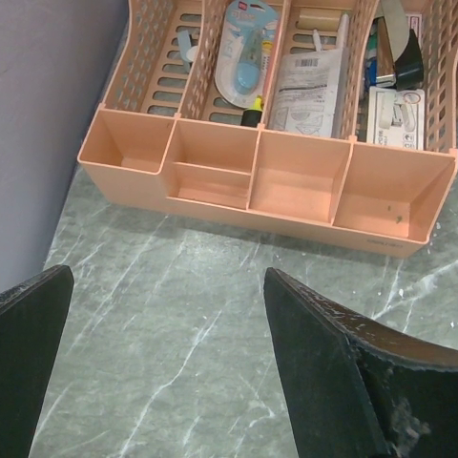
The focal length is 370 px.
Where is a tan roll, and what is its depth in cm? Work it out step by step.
Position in the image: (312, 18)
Edges: (299, 18), (339, 21)
Apparent size = √((339 − 299)² + (21 − 18)²) = 40 px
Actual size ≈ 4.9 cm
Distance from the camera = focal length × actual size / apparent size = 370 × 4.9 / 40 = 45.3 cm
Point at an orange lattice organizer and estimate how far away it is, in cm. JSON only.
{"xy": [145, 145], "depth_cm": 41.2}
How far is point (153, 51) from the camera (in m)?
0.472
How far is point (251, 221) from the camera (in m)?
0.378
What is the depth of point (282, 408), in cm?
33.0
